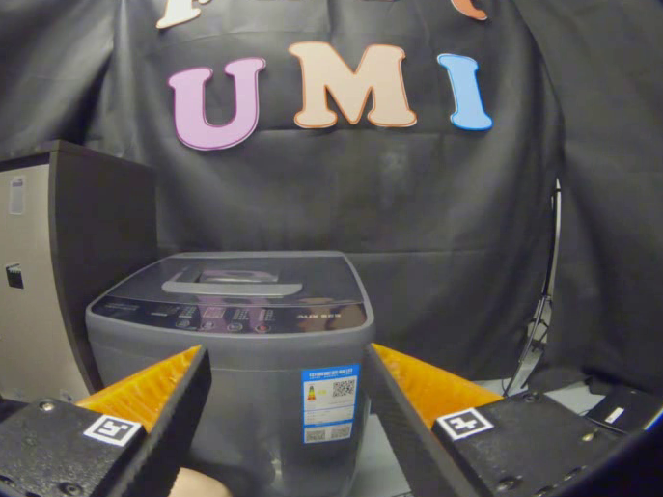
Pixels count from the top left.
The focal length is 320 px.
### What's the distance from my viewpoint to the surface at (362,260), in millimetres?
820 mm

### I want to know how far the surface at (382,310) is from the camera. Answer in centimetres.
84.8 cm

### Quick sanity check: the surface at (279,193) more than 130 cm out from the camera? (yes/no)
no

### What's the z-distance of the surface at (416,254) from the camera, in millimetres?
826 mm

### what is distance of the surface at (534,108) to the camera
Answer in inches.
30.0 in

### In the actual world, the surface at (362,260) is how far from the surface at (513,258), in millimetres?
477 mm

